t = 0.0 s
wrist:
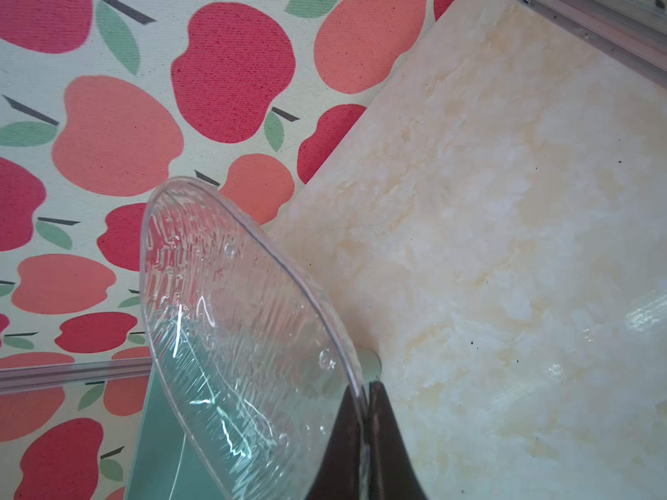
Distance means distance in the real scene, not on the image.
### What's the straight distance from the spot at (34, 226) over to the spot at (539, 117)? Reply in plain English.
Around 73.0 cm, point to point.

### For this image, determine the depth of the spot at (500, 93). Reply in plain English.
30.4 cm from the camera.

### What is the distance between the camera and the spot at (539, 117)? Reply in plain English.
Looks like 27.0 cm.

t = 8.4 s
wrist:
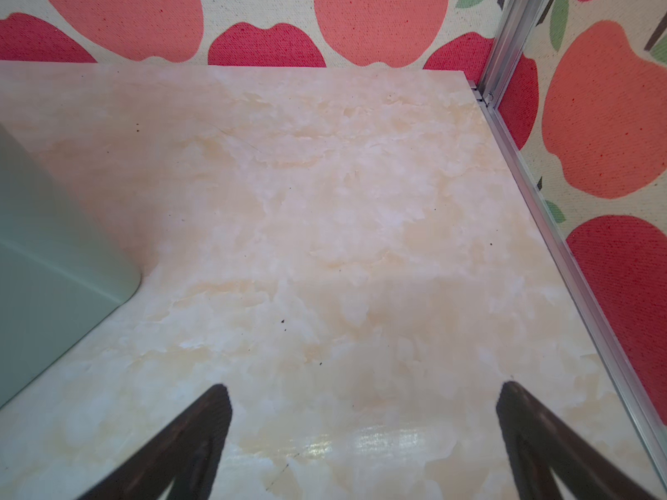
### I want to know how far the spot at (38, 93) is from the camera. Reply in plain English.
I'd say 39.6 cm.

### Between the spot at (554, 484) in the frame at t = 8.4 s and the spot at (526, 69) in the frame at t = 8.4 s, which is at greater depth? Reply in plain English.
The spot at (526, 69) in the frame at t = 8.4 s is further.

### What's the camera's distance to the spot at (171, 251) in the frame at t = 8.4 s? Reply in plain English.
27.1 cm.

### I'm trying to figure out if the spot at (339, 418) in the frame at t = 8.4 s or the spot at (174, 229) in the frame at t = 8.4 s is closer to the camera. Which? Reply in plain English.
Going with the spot at (339, 418) in the frame at t = 8.4 s.

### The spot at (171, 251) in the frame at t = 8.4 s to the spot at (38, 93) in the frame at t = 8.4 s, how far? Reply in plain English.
~32.3 cm

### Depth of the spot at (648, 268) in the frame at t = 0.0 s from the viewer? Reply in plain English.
19.8 cm from the camera.

